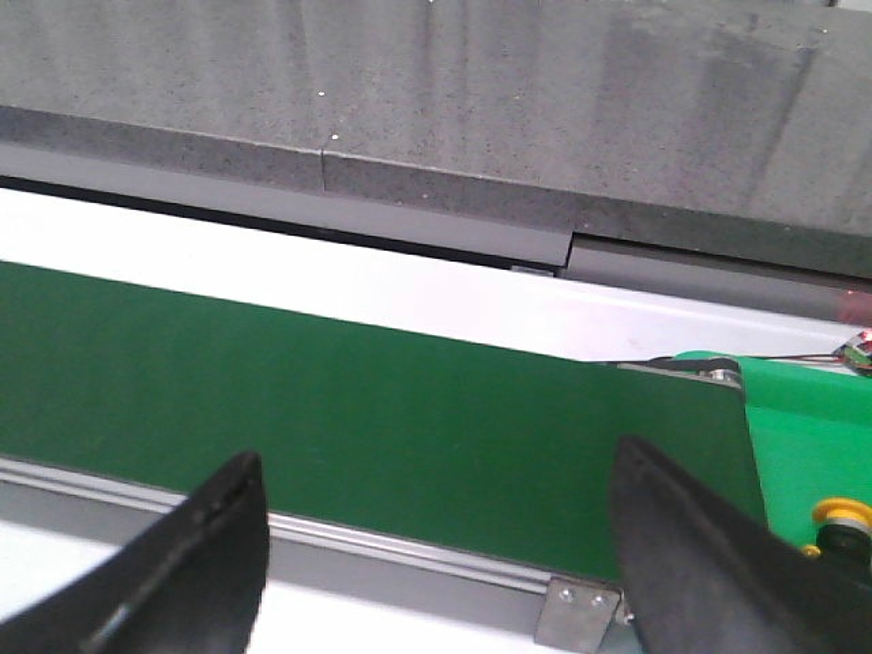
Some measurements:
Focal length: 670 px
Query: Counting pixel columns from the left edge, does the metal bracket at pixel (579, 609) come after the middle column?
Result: yes
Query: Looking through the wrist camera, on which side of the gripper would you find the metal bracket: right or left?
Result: right
